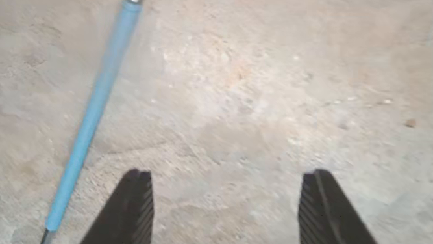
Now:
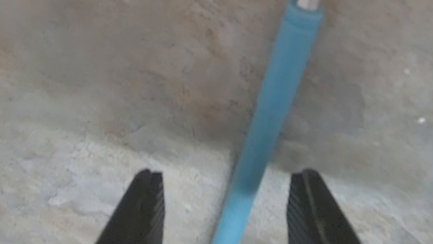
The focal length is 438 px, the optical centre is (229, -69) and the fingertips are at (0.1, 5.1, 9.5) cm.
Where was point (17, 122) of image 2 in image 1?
out of view
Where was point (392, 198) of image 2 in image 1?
[179, 122]
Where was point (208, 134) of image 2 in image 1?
[81, 69]
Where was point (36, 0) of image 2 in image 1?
out of view
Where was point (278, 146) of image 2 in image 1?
[118, 81]
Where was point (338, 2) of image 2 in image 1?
[153, 2]
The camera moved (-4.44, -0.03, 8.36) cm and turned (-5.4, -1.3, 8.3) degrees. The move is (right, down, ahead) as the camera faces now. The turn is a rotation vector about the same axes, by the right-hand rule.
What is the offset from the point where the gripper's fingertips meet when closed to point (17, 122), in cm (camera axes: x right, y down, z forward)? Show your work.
Match in image 1: out of view, so can't triangulate
Depth ≈ 10.7 cm
Right of the camera ≈ -5.2 cm
Down from the camera ≈ 4.3 cm
Offset = (right, down, depth) - fingertips = (-5.2, 4.3, 10.7) - (0.1, 5.1, 9.5) = (-5.3, -0.8, 1.2) cm
Is that point where the fingertips would close? no
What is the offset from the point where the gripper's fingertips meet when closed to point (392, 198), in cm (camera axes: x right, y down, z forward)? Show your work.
Match in image 1: (179, 122)
Lens distortion: small
Without the rotation = (179, 122) rotated by (5.4, 1.3, -8.3) degrees = (215, 79)
Disparity in x = 215 - 392 = -177 px
Pixels from centre = 215 - 229 = -14 px
Depth = (focal length · move right - pixels from centre · move ahead) / disparity = (438 · (-4.44) - (-14) · 8.36) / (-177) = (-1944.72 - (-117.04)) / (-177) = -1827.68 / (-177) = 10.3 cm
Right of the camera ≈ 3.8 cm
Down from the camera ≈ 5.8 cm
Offset = (right, down, depth) - fingertips = (3.8, 5.8, 10.3) - (0.1, 5.1, 9.5) = (3.7, 0.7, 0.8) cm
Is that point where the fingertips would close? maybe
